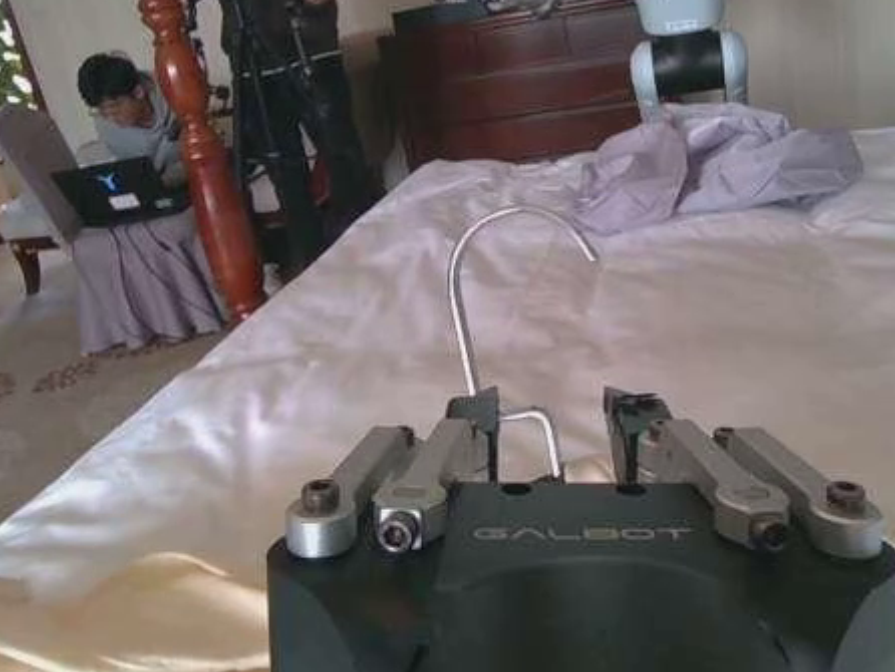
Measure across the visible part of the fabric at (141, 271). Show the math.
True span ≈ 43.2 cm
Edge pixels: (132, 222), (154, 340)
Apparent span = sqrt((154 - 132)^2 + (340 - 222)^2) = 120 px
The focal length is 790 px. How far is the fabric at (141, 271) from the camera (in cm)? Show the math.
Distance from the camera = focal length * true span / apparent span = 790 * 43.2 / 120 = 284.4 cm
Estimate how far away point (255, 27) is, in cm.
216.9
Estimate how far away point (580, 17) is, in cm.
303.4
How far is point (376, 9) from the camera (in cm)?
363.8
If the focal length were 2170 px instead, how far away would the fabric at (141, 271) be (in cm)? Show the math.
Distance from the camera = focal length * true span / apparent span = 2170 * 43.2 / 120 = 781.2 cm
